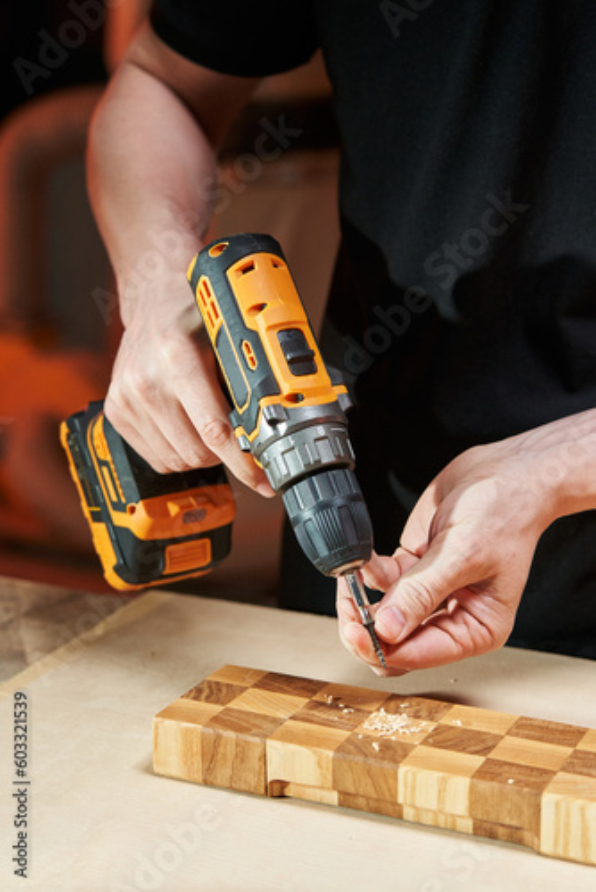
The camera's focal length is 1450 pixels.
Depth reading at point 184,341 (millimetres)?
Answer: It's roughly 740mm from the lens.
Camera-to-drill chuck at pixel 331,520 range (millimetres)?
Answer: It's 657mm away.
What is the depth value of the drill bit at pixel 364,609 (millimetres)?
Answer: Its depth is about 687mm.
